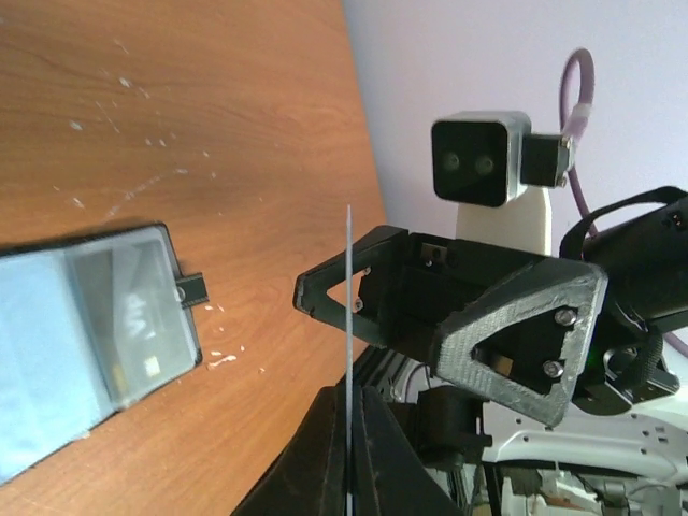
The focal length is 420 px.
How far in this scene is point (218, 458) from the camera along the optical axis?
1.025ft

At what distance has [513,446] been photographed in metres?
0.431

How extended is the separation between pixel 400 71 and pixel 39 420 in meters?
0.711

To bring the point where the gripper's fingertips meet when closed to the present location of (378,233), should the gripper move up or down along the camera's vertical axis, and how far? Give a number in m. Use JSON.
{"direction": "up", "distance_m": 0.048}

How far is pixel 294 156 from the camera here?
1.568 ft

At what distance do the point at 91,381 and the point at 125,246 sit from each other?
0.077 m

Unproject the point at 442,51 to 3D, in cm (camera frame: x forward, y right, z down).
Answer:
(69.8, 17.0, -34.8)

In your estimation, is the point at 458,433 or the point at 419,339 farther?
the point at 458,433

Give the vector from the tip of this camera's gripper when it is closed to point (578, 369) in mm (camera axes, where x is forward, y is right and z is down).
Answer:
(68, 92, 8)

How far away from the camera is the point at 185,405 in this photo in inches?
11.46

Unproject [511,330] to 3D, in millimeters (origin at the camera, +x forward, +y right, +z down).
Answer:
(174, 71, 29)

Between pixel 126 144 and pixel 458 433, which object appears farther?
pixel 458 433

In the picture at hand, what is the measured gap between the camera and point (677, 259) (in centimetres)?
20.4

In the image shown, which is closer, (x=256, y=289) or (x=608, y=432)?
(x=256, y=289)

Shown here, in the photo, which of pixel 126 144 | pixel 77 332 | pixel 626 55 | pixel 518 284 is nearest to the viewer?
pixel 518 284

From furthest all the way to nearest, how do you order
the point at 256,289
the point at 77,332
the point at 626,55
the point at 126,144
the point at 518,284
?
the point at 626,55 > the point at 256,289 > the point at 126,144 > the point at 77,332 > the point at 518,284

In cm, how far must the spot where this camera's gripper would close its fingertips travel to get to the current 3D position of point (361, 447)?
2.8

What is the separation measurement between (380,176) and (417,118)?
4.74 inches

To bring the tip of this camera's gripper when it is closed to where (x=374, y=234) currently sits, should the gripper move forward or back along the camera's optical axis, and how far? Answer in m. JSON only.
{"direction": "forward", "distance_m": 0.124}

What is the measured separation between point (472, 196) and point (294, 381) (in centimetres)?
28.3

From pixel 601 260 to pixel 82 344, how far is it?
0.283m

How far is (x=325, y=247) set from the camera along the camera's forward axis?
1.698 feet

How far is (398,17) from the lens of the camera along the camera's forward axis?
711mm

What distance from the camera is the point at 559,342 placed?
163mm

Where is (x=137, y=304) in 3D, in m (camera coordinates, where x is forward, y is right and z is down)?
(0.249, -0.121, 0.027)

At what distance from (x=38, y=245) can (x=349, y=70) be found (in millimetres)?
581

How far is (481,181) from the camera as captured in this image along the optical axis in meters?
0.197
